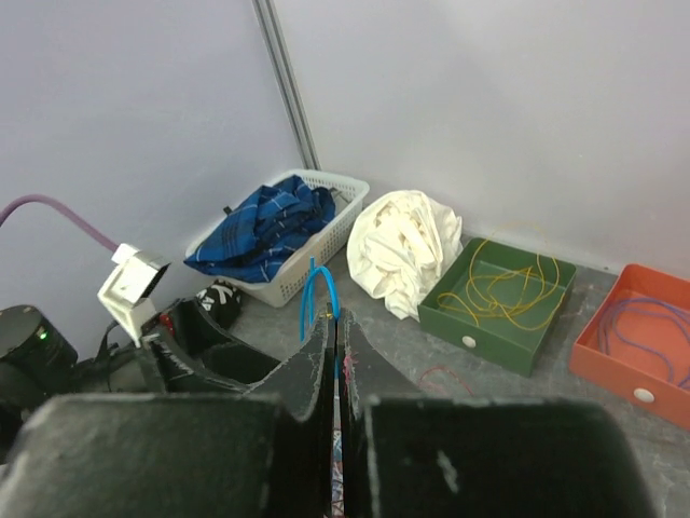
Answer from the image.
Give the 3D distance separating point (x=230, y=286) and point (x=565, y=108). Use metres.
0.655 m
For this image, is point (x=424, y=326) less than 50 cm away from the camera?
no
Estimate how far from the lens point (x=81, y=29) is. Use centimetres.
63.1 cm
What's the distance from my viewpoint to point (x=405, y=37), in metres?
0.706 m
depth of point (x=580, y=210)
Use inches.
28.0 in
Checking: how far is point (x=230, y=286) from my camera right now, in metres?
0.834 m
